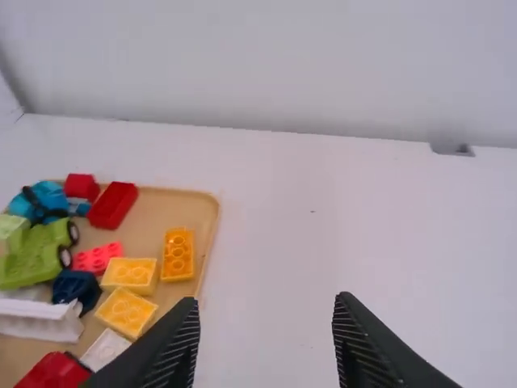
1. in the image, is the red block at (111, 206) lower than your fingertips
No.
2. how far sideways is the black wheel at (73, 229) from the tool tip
About 22.4 cm left.
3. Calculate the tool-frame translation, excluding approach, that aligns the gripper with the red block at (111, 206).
The gripper should go 18.7 cm left and 10.5 cm down.
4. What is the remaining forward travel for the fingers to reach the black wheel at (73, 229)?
Approx. 23.9 cm.
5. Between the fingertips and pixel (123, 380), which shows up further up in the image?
In the image, the fingertips appear further up.
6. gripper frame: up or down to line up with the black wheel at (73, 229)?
It's down in the gripper's frame.
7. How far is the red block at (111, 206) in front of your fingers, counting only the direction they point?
About 26.7 cm.
